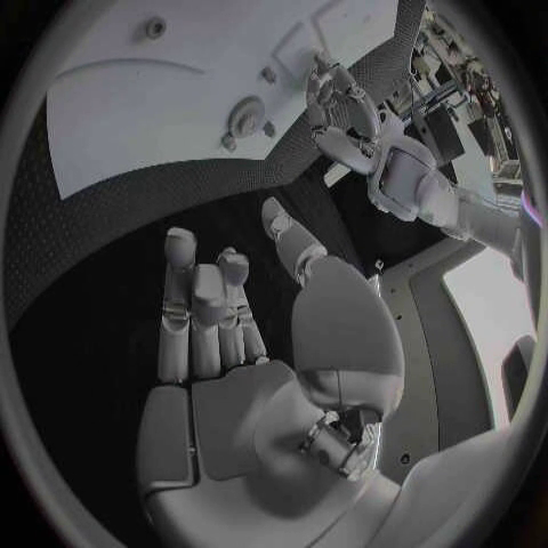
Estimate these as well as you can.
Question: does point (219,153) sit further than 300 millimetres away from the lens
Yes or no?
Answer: No.

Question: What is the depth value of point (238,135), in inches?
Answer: Looks like 7.7 inches.

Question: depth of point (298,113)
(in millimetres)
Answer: Depth: 254 millimetres.

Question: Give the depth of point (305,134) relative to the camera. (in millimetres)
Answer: Roughly 363 millimetres from the viewpoint.

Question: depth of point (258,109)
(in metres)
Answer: Approximately 0.175 metres.

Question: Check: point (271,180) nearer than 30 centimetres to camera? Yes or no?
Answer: No.

